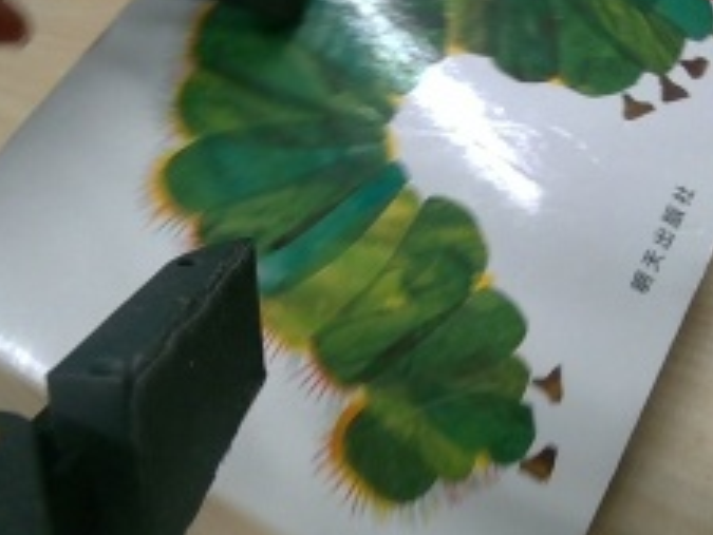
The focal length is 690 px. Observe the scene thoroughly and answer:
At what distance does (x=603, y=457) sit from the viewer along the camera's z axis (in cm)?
12.4

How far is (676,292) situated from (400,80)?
0.07m

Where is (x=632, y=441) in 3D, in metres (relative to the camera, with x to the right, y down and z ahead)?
(0.055, 0.035, 0.134)

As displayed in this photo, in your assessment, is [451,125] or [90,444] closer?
[90,444]

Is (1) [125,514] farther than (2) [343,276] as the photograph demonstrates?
No

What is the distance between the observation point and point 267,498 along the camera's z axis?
12.7cm

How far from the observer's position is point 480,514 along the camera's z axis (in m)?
0.12

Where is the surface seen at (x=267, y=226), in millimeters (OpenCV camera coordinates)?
(-16, -8, 135)

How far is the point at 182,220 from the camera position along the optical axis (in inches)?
5.32

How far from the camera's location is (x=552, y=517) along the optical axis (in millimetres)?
123

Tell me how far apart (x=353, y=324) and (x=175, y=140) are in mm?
50

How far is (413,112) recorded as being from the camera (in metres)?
0.14

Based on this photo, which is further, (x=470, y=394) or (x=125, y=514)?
(x=470, y=394)

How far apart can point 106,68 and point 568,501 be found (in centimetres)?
12.2

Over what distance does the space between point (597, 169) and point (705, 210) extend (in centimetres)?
2.4

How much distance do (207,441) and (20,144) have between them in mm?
89

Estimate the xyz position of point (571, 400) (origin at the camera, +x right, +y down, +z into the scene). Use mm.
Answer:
(40, 25, 126)

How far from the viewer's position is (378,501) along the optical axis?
12.6cm

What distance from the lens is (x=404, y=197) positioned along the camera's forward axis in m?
0.13

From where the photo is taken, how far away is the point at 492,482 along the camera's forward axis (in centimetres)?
12.5

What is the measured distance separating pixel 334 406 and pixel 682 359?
0.07m
